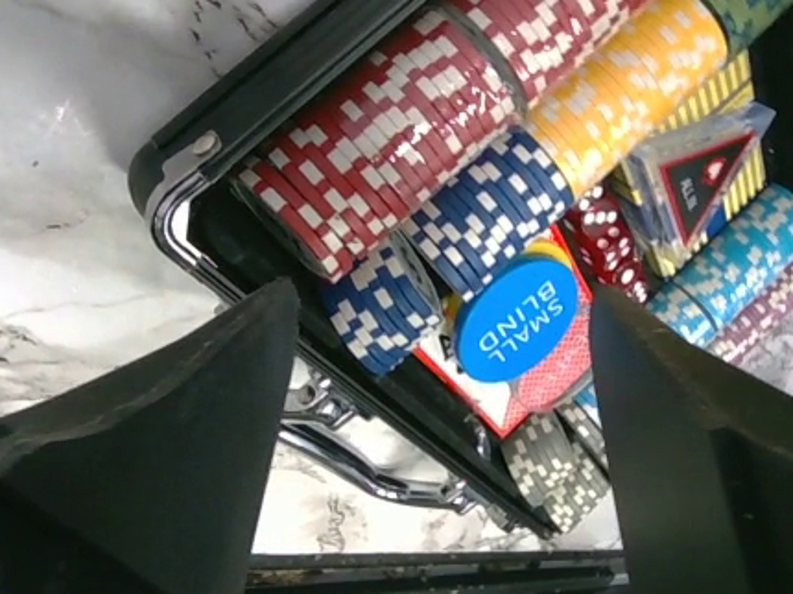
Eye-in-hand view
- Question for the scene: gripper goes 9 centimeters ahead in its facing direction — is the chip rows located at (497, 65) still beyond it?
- No
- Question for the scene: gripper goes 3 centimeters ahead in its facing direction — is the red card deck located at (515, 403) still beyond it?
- Yes
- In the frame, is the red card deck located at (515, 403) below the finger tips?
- Yes
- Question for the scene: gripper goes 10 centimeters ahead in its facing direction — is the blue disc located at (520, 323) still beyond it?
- No
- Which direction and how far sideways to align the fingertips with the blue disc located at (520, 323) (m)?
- 0.023 meters right
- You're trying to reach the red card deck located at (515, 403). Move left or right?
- Right
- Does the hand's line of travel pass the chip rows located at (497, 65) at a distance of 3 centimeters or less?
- Yes
